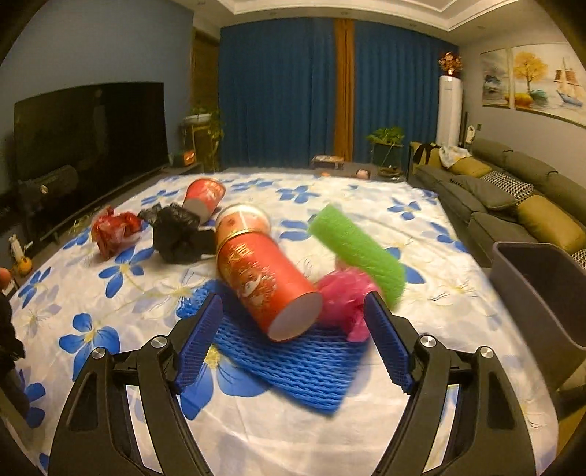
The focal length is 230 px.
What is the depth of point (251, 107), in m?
2.80
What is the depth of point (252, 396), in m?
0.13
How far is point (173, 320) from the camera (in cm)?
18.9
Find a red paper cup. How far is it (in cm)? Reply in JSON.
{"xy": [284, 303], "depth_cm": 14.3}
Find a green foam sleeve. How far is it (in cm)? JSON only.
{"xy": [330, 225], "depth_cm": 20.0}
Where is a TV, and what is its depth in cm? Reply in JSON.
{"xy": [108, 142], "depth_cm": 106.9}
